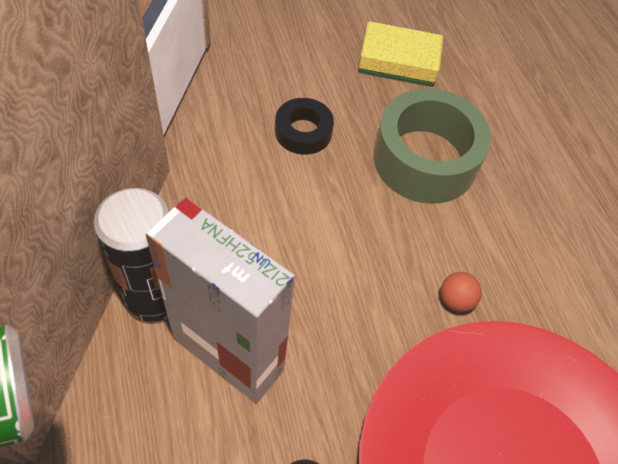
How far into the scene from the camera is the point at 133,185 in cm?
56.6

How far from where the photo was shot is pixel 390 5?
0.81 meters

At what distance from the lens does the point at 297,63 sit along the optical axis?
0.74 meters

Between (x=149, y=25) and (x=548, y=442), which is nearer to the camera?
(x=548, y=442)

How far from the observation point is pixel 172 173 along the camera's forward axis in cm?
65.6

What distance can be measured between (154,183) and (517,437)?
389 millimetres

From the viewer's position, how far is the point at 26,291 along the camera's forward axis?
1.394ft

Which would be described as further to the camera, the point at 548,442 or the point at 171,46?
the point at 171,46

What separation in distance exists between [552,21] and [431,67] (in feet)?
0.68

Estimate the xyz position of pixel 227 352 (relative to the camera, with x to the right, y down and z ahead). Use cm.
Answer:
(-6.0, 8.8, 48.8)

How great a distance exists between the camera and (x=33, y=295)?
43.6 cm

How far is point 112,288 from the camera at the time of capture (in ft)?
1.91

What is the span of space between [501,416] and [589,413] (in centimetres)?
7.3

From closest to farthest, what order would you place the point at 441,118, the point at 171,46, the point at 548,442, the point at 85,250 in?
1. the point at 85,250
2. the point at 548,442
3. the point at 171,46
4. the point at 441,118

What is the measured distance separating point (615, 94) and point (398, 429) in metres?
0.48

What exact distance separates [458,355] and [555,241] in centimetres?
17.0

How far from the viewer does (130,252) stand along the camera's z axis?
46.4 cm

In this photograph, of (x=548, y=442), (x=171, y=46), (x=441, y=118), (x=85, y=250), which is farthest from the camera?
(x=441, y=118)

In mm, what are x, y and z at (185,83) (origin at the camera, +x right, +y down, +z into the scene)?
(-129, -154, 692)

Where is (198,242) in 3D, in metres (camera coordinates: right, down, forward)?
(-0.069, 0.007, 0.416)

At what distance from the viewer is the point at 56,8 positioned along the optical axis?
37.3 centimetres

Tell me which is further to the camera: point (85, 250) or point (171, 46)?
point (171, 46)

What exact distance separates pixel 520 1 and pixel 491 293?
1.365ft
